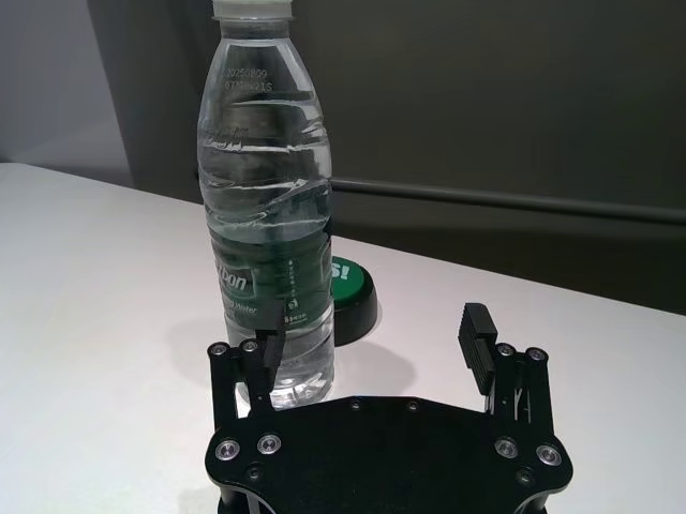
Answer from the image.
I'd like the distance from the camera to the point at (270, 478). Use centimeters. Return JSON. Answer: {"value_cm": 9.5}
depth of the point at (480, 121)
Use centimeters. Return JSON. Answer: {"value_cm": 75.6}
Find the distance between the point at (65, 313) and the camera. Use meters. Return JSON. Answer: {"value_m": 0.335}
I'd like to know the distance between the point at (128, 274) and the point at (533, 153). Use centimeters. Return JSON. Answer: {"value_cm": 68.8}
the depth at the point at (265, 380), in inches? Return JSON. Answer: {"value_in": 5.5}
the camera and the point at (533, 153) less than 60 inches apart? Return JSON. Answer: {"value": true}
